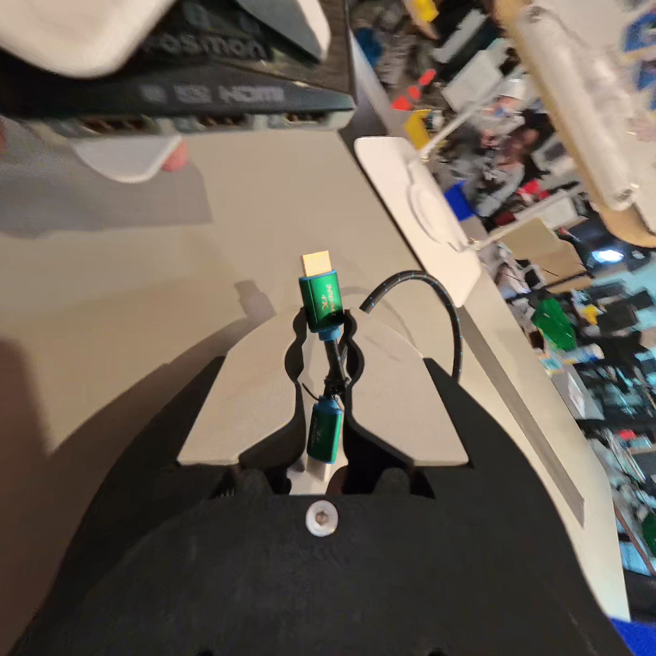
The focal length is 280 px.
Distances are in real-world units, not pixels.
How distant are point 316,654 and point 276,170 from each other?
9.76 inches

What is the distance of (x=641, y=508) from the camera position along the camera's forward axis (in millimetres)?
1812

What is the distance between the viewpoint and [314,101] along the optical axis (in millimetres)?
84

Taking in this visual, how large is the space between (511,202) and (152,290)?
142.04 inches

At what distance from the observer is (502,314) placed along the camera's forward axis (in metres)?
0.426

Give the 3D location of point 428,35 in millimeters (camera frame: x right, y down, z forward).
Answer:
(1153, -3345, 3143)

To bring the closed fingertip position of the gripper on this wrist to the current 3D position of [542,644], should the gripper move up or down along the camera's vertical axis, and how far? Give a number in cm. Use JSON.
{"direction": "down", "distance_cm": 5.1}

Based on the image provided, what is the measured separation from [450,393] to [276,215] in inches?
6.84

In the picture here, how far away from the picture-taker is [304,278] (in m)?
0.124

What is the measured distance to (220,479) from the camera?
0.060 meters

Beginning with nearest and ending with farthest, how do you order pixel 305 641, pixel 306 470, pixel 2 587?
pixel 305 641 → pixel 2 587 → pixel 306 470

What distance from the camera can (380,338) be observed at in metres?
0.104

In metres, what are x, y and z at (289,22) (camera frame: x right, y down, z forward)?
(-0.010, -0.080, 0.072)

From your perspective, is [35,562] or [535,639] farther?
[35,562]

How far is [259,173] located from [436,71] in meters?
6.103

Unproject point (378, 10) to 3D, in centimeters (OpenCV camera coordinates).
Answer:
(57.2, -360.7, 312.3)

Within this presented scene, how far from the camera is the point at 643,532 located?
1808 millimetres

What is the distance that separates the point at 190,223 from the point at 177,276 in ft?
0.116

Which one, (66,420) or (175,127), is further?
(66,420)

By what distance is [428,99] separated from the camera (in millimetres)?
4733

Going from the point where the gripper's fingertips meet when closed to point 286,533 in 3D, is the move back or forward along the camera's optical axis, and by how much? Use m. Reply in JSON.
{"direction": "back", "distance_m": 0.097}

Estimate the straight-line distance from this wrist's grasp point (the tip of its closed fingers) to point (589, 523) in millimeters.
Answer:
503

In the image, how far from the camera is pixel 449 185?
1806 millimetres

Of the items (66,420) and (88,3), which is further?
(66,420)

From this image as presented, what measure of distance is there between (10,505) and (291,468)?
0.104 metres

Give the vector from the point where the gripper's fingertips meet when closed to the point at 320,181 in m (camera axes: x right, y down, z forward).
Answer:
(-0.006, -0.123, 0.102)

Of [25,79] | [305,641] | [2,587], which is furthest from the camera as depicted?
[2,587]
